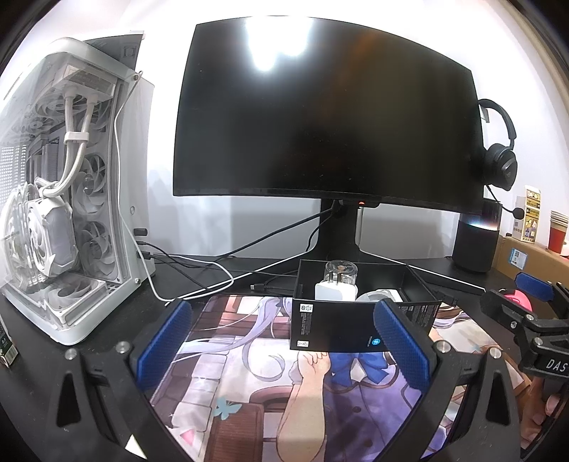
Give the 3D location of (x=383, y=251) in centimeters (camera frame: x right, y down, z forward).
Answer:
(34.0, 5.2, 68.5)

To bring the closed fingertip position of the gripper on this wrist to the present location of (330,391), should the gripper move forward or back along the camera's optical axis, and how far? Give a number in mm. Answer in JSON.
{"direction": "forward", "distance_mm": 41}

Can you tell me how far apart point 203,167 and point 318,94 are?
21.3 centimetres

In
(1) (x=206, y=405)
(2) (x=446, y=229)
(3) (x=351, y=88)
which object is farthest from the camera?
(2) (x=446, y=229)

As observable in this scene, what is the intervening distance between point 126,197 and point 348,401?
1.380 ft

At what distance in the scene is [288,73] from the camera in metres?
0.27

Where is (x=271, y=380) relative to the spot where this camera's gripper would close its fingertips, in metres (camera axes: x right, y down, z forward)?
(-0.011, 0.111, 0.056)

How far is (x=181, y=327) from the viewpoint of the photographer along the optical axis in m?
0.09

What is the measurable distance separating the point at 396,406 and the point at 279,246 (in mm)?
580

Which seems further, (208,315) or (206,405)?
(208,315)

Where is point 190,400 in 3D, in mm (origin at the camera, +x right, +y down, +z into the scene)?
(-87, 154, 149)

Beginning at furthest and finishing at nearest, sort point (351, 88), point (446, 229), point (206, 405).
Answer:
point (446, 229), point (351, 88), point (206, 405)

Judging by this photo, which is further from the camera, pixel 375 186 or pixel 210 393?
pixel 375 186

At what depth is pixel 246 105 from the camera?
0.29 meters

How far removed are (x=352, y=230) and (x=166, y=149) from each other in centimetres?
62.3

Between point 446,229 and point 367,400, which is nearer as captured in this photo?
point 367,400

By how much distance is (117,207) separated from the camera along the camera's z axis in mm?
282

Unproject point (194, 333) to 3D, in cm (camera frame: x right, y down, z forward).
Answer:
(-11.5, 12.7, 24.8)

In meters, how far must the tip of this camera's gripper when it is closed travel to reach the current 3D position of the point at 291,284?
0.28

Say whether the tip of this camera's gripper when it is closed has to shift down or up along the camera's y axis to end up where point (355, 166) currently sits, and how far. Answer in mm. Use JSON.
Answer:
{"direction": "up", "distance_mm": 143}

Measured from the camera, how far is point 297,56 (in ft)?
0.87

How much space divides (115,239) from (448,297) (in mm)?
588

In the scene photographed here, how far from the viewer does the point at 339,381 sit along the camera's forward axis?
7.22 inches

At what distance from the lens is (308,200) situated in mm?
657

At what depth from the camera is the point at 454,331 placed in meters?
0.23

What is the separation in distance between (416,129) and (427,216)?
1.577 feet

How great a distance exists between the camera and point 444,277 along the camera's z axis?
37.1cm
